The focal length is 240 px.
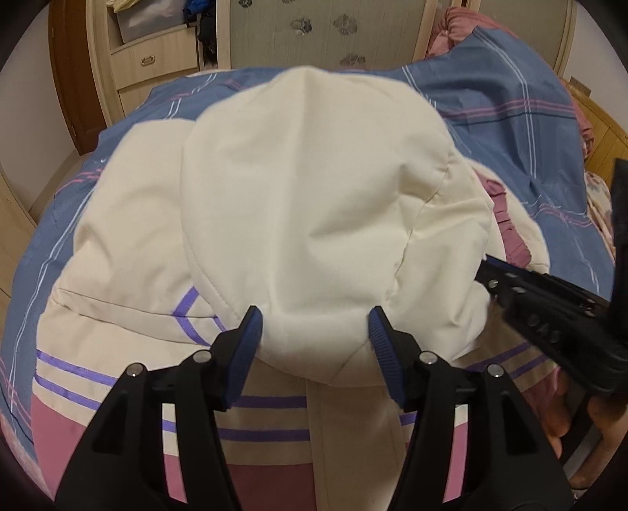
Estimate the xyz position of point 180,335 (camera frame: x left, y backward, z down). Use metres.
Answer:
(0.083, -0.127, 0.052)

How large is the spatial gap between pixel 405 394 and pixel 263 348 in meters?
0.071

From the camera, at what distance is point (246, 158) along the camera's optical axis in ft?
0.432

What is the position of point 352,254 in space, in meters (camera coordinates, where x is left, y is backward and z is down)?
(-0.018, -0.114, 0.002)

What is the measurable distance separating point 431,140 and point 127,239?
0.224 metres

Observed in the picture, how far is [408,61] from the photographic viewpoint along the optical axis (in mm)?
719

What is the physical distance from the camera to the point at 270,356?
0.110m

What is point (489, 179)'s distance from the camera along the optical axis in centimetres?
20.5

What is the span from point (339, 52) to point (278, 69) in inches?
12.76

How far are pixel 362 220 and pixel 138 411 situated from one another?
0.401ft

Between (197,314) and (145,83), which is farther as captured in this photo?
(145,83)

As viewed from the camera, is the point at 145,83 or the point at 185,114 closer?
the point at 185,114

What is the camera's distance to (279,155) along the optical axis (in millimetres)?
127

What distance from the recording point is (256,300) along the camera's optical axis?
113 mm

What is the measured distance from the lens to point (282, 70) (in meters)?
0.566

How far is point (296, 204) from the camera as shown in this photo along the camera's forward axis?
11.7cm

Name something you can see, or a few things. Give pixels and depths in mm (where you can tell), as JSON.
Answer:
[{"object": "large cream jacket", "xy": [314, 196], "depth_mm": 117}, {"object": "blue plaid cover", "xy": [510, 110]}]
